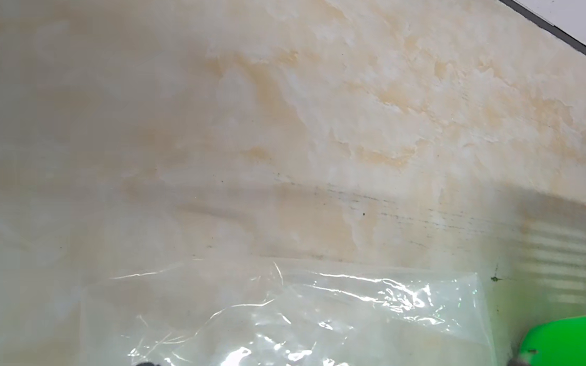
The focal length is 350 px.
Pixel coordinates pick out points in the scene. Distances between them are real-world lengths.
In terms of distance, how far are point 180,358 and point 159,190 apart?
85 millimetres

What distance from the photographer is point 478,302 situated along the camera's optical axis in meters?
0.28

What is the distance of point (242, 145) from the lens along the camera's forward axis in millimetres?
228

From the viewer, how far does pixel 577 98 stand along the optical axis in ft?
1.33

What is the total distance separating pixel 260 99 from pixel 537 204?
293 mm

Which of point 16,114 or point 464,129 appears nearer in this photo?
point 16,114

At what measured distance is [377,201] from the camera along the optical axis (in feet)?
0.85

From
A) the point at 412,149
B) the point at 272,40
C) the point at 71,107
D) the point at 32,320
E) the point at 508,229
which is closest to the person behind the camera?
the point at 32,320

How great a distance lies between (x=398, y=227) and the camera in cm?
26.2

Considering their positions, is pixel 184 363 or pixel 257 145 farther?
pixel 257 145

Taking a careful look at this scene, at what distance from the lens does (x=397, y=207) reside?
265mm

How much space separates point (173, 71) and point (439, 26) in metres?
0.25

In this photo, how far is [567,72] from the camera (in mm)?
407

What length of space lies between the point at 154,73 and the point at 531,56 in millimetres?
401

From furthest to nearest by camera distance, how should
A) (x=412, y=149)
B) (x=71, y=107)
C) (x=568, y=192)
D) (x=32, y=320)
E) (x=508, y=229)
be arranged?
(x=568, y=192)
(x=508, y=229)
(x=412, y=149)
(x=71, y=107)
(x=32, y=320)

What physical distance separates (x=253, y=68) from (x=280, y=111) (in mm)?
32

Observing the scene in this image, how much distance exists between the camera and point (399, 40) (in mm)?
303

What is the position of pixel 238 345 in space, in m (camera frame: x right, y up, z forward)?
(-0.030, -0.086, 0.203)

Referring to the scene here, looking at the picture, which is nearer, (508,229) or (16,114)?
(16,114)

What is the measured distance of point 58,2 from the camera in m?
0.21

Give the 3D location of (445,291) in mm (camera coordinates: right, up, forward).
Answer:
(121, -79, 267)

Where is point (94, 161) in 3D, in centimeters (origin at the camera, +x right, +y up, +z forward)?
(-10.3, 1.1, 19.6)

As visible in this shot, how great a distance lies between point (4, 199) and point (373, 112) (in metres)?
0.23
